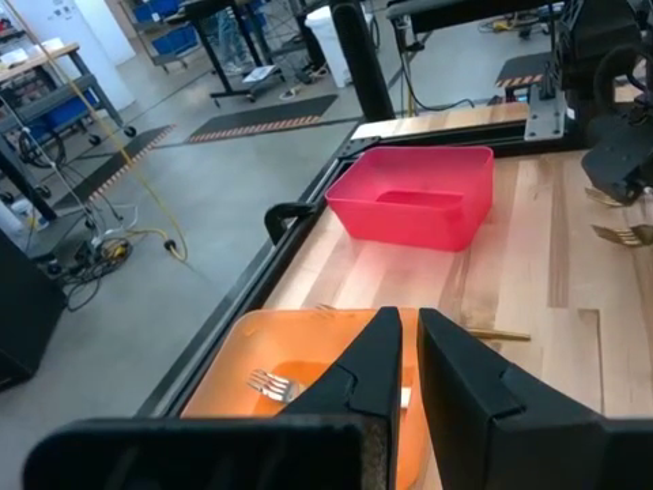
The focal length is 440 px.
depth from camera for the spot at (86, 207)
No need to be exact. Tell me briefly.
The range from the camera to the spot at (86, 207) is 3.5 m.

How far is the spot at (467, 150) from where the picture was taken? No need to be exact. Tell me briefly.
The spot at (467, 150) lies at roughly 0.5 m from the camera.

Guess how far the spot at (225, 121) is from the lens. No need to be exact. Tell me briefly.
The distance between the lens and the spot at (225, 121) is 4.3 m.

